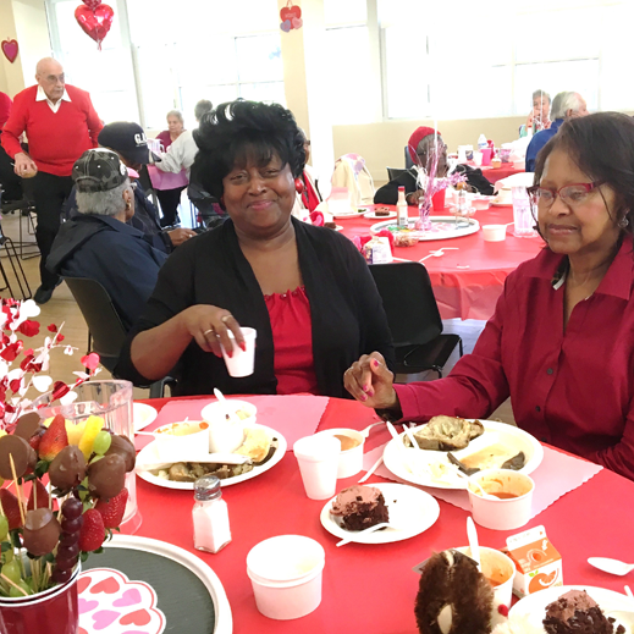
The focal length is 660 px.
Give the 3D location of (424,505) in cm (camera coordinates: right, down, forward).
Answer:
(18, 32, 110)

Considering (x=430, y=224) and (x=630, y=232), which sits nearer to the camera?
(x=630, y=232)

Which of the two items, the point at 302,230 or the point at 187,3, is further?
the point at 187,3

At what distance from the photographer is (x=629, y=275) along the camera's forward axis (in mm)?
1395

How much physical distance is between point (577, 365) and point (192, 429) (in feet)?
2.78

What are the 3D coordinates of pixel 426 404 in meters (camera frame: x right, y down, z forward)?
(0.25, 0.20, 1.47)

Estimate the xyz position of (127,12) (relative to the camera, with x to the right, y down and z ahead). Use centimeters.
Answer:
(-361, -580, 1248)

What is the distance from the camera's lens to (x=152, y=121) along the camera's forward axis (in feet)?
43.8

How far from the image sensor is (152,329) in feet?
6.11

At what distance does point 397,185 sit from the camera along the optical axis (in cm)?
491

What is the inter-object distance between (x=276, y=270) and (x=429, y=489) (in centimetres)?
102

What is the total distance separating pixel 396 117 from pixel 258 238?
34.2 ft

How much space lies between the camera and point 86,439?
2.50 feet

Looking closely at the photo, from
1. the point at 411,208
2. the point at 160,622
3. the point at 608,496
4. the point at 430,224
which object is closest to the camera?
the point at 160,622

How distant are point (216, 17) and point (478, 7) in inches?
188

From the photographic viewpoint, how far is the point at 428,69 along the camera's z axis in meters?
11.0

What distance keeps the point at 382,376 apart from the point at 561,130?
2.24ft

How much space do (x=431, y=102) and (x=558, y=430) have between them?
10.7 m

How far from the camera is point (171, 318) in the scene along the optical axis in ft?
6.05

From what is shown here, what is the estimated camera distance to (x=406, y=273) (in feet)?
8.58

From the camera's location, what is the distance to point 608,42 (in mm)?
9867

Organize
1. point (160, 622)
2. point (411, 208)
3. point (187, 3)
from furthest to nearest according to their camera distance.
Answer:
point (187, 3) → point (411, 208) → point (160, 622)

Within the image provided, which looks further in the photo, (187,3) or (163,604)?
(187,3)
